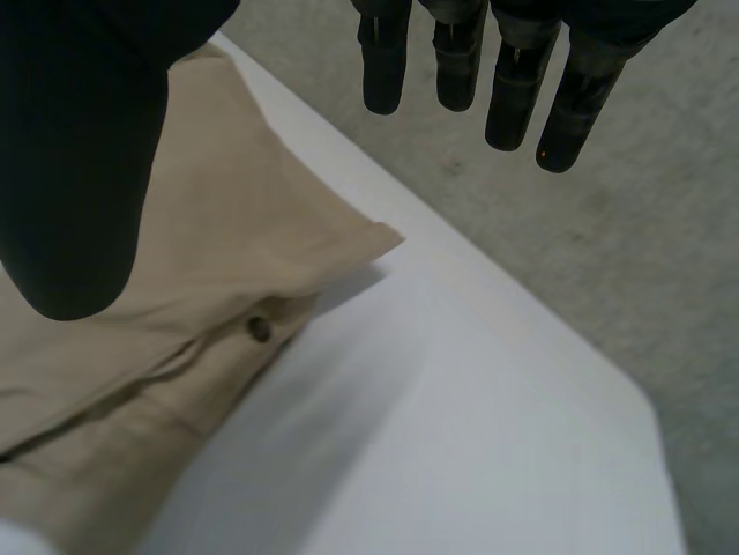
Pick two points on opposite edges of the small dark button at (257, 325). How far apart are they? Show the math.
True size ≈ 2.0 cm
Edge pixels: (253, 316), (265, 341)
Size in the image = sqrt((265 - 253)^2 + (341 - 316)^2) = 28 px
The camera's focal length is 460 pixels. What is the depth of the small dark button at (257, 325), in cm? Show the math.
Depth = focal length * true size / size in the image = 460 * 2.0 / 28 = 32.9 cm
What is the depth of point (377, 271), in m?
0.479
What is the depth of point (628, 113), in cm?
57.4
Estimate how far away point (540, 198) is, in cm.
65.1
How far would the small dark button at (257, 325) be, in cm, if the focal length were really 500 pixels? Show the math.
Depth = focal length * true size / size in the image = 500 * 2.0 / 28 = 35.7 cm
